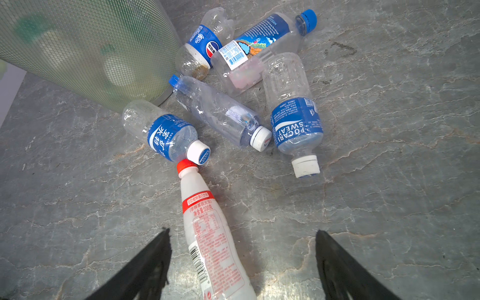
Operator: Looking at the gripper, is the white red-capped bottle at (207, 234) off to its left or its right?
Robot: left
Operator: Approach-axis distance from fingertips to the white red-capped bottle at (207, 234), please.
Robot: roughly 7 centimeters
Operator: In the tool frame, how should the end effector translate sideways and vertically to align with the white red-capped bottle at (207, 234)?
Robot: left 4 centimeters, then down 9 centimeters
